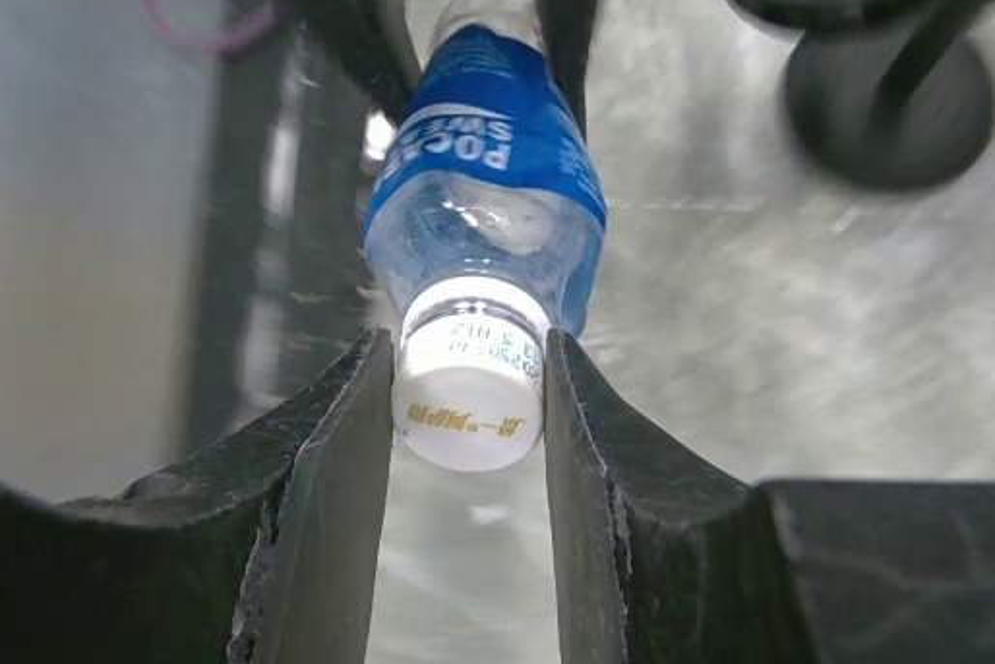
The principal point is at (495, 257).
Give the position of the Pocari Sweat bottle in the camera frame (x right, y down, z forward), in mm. [-2, -9, 163]
